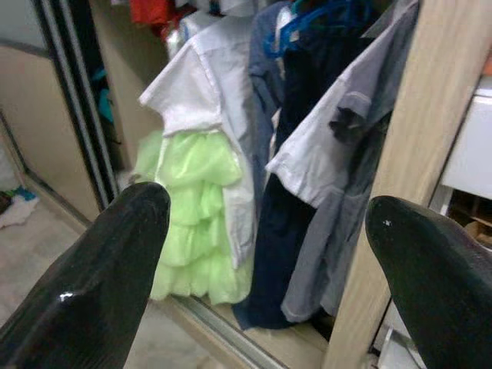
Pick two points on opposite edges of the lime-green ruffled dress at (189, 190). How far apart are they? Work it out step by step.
Actual size ≈ 36.6 cm
Edges: (183, 133), (202, 295)
Size in pixels = √((202 − 183)² + (295 − 133)²) = 163 px
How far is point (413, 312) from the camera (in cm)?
7.9
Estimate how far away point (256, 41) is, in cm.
50.8
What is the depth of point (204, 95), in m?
0.58
